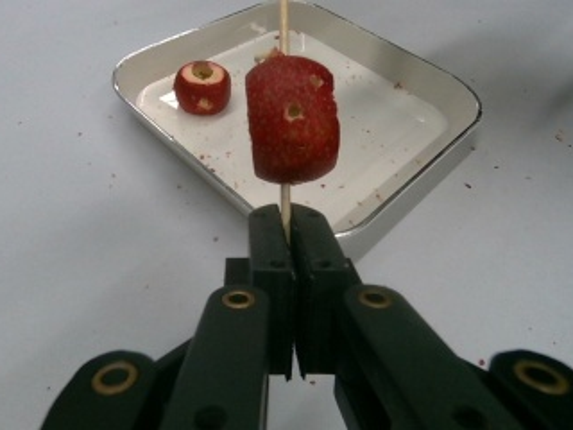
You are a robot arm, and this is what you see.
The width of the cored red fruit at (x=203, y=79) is 3 centimetres.
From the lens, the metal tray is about 22 centimetres away.
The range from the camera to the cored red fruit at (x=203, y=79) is 20 centimetres.
